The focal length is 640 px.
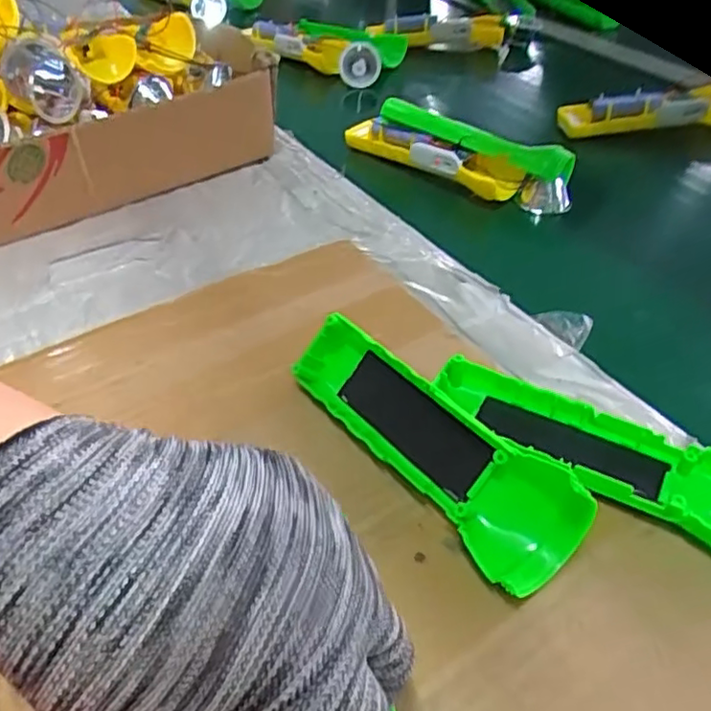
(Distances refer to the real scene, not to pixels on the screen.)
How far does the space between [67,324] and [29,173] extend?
123 millimetres

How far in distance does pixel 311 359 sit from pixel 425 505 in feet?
0.328

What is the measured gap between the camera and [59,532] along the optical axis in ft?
0.494

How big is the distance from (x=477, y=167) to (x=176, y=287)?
25.5 cm

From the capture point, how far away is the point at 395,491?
297 mm

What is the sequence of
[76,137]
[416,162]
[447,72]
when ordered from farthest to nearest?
[447,72] > [416,162] > [76,137]

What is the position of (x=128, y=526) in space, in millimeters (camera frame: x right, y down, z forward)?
(-55, 41, 154)

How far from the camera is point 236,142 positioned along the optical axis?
510 mm

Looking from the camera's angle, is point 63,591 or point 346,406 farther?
point 346,406

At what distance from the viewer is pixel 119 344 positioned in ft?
1.232

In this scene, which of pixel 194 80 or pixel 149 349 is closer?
pixel 149 349

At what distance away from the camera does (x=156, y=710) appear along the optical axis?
0.142 m

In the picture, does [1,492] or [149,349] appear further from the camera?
[149,349]

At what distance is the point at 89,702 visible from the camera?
0.144 meters

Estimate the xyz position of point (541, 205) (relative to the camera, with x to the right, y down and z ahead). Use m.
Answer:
(0.145, -0.117, 0.497)

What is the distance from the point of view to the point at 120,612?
0.469 feet

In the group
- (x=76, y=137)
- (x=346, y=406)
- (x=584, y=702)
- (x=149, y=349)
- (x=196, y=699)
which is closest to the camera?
(x=196, y=699)

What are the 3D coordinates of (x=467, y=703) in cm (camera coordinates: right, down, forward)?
(4.1, 12.7, 23.1)

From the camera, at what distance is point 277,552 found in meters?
0.157

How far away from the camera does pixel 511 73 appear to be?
76.5 centimetres

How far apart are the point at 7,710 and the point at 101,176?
0.367 meters

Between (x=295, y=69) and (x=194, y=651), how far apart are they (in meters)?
0.700

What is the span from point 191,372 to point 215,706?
0.231 m
